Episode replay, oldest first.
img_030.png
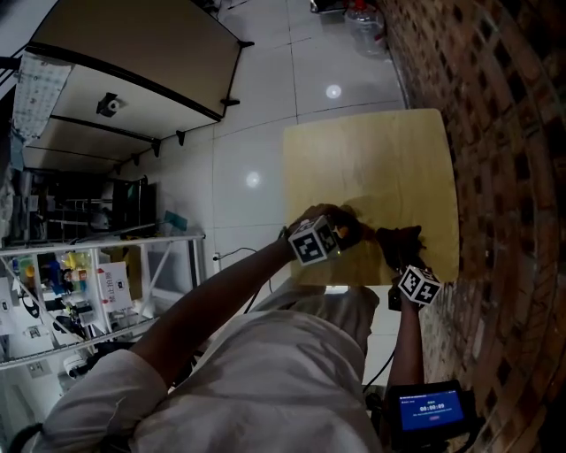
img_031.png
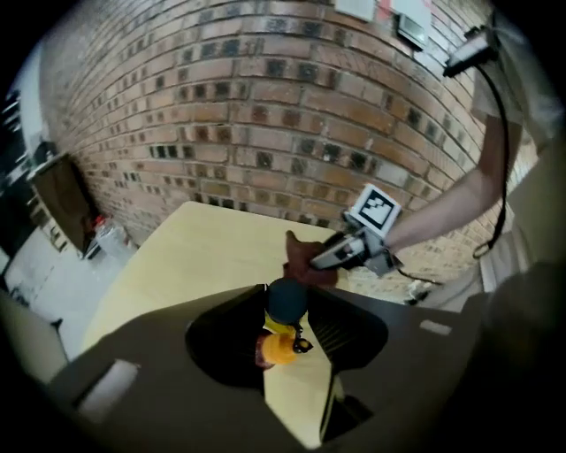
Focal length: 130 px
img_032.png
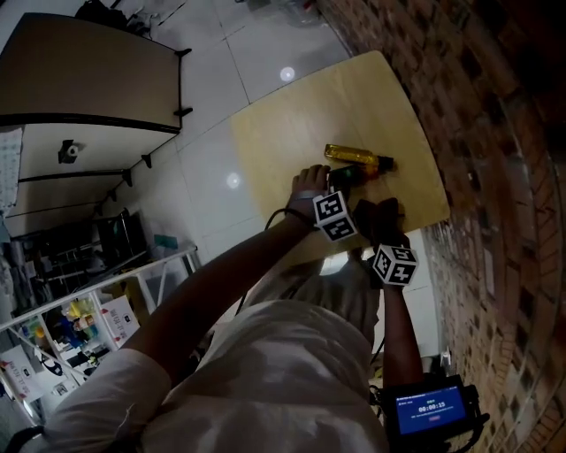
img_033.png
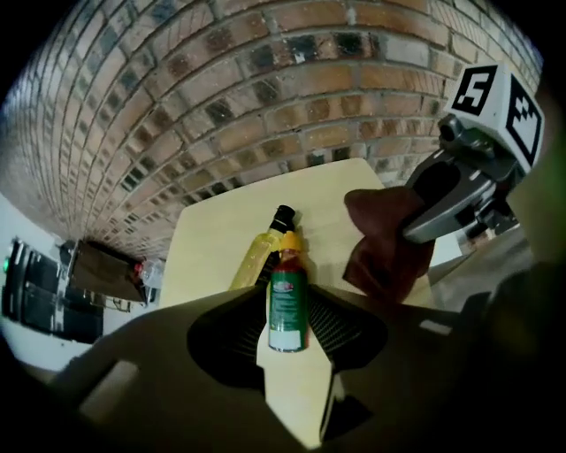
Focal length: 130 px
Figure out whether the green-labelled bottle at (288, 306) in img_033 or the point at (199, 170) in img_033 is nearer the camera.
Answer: The green-labelled bottle at (288, 306) in img_033.
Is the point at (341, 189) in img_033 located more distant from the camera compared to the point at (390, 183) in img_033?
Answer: No.
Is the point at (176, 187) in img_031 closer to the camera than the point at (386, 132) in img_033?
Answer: No.
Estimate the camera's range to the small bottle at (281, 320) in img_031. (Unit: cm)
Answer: Around 9.1 centimetres.
